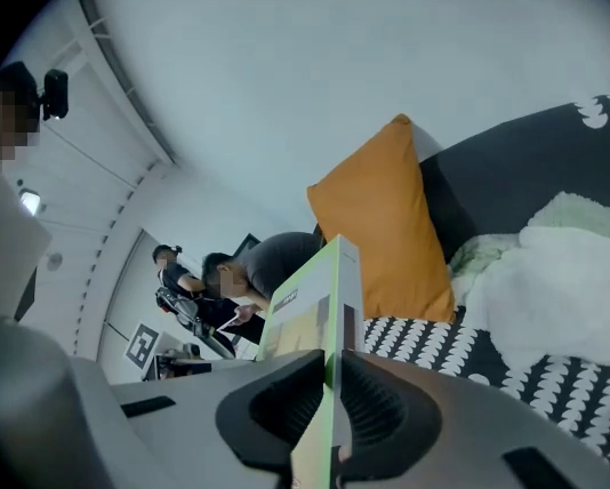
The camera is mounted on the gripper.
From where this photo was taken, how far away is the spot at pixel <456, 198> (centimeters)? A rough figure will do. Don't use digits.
thirty-one centimetres
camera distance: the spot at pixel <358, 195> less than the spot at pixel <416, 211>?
no
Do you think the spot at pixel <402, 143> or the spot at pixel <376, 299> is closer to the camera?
the spot at pixel <402, 143>
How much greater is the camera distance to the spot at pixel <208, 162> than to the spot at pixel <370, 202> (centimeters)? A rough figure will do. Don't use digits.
one hundred thirty centimetres
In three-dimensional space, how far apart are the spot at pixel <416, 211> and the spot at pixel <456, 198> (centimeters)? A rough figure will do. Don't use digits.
fourteen centimetres
